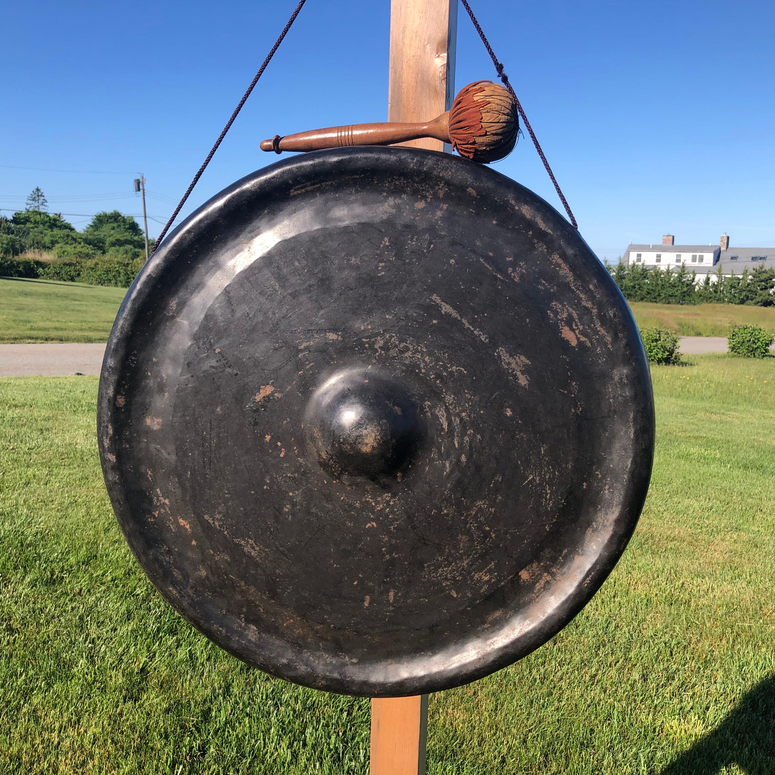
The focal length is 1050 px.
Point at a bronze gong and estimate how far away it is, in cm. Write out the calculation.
Location: (377, 422)
Edge pixels: (118, 322), (633, 519)
Span in pixels = √((633 − 118)² + (519 − 322)²) = 551 px
Real span ≈ 69.6 cm
Distance = focal length × real span ÷ span in pixels = 1050 × 69.6 ÷ 551 = 132.6 cm
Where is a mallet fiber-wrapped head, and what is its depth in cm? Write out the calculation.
Location: (483, 122)
Edge pixels: (483, 81), (484, 162)
Span in pixels = √((484 − 483)² + (162 − 81)²) = 81 px
Real span ≈ 10.3 cm
Distance = focal length × real span ÷ span in pixels = 1050 × 10.3 ÷ 81 = 133.5 cm
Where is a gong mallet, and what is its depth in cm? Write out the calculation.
Location: (456, 127)
Edge pixels: (263, 146), (518, 120)
Span in pixels = √((518 − 263)² + (146 − 120)²) = 256 px
Real span ≈ 32.7 cm
Distance = focal length × real span ÷ span in pixels = 1050 × 32.7 ÷ 256 = 134.1 cm
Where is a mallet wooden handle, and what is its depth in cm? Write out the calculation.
Location: (360, 135)
Edge pixels: (261, 145), (449, 126)
Span in pixels = √((449 − 261)² + (145 − 126)²) = 189 px
Real span ≈ 25.4 cm
Distance = focal length × real span ÷ span in pixels = 1050 × 25.4 ÷ 189 = 141.1 cm
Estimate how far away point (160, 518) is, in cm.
135.9
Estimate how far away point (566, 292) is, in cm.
131.3
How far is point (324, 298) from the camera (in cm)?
132.0
